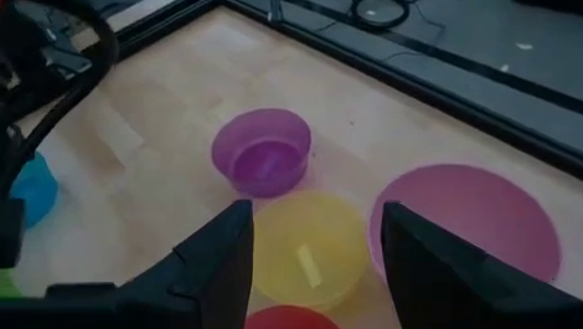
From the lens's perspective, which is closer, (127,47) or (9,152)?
(9,152)

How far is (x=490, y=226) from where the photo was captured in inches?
14.81

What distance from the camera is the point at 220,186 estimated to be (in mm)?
499

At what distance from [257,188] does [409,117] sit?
0.221 m

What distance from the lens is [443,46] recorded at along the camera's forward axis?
1.783m

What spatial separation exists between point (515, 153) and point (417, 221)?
44.1 cm

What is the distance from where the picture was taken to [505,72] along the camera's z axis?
1620 millimetres

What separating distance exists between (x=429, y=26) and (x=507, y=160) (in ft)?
5.324

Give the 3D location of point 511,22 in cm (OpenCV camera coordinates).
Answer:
(99.3, -63.9, 182.2)

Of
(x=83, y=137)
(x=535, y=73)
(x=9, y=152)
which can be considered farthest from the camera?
(x=535, y=73)

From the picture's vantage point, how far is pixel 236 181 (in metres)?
0.474

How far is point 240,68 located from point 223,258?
24.05 inches

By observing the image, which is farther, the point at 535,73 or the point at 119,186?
the point at 535,73

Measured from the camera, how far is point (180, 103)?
0.618m

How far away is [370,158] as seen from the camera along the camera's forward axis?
0.494 metres

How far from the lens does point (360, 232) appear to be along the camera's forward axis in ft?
1.413

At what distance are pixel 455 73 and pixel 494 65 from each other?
0.160 m

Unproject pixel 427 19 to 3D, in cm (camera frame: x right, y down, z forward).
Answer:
(65.3, -70.1, 193.8)

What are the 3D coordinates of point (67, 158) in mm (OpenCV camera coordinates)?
(-328, -9, 575)

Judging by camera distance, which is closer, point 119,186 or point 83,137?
point 119,186

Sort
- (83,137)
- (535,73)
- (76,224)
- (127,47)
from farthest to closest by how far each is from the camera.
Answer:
(535,73), (127,47), (83,137), (76,224)

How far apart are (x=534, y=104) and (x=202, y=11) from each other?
4.181 feet

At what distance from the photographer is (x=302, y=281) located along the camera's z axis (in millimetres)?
405
